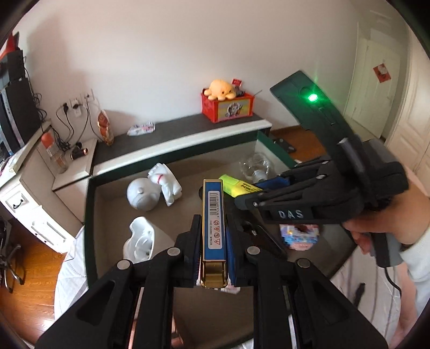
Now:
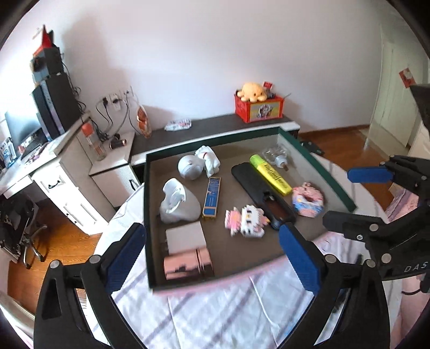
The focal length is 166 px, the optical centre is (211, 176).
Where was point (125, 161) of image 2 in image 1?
[87, 173]
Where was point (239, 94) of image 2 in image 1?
[206, 93]
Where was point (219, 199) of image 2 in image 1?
hidden
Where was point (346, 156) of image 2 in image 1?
[319, 152]
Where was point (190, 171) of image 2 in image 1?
[143, 201]
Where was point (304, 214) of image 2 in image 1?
[297, 248]
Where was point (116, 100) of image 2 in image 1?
[76, 105]
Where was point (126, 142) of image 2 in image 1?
[88, 151]
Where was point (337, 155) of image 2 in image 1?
[309, 151]
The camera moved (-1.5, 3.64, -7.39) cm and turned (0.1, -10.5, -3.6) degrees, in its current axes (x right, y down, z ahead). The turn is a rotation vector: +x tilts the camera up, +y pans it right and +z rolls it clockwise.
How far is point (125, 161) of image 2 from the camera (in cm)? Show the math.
Same point in image 1: (87, 173)
Lens distortion: too large to triangulate
Estimated depth ≈ 87.7 cm
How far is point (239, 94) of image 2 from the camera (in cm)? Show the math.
Same point in image 1: (206, 93)
Lens distortion: too large to triangulate
Estimated depth ≈ 105.0 cm
